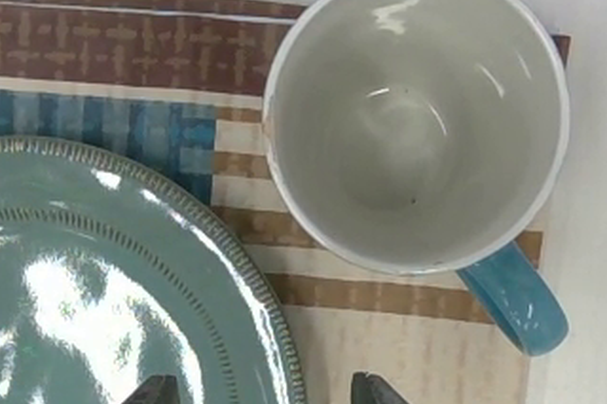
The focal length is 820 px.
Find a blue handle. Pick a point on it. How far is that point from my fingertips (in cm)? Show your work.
Where the fingertips would meet: at (262, 389), depth ≈ 15.0 cm
Blue handle: at (501, 279), depth ≈ 23.6 cm
Ahead = object depth − fingertip depth = 23.6 − 15.0 = 8.6 cm
Right of the fingertips ≈ 6.8 cm
Down from the fingertips ≈ -2.2 cm
Straight-line distance = √(ahead² + right² + down²) = √(8.6² + 6.8² + (-2.2)²) = 11.2 cm
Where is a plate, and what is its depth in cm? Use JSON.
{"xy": [21, 275], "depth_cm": 32.3}
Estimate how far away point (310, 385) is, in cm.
32.9
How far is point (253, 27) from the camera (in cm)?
31.6
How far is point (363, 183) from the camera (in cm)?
31.5
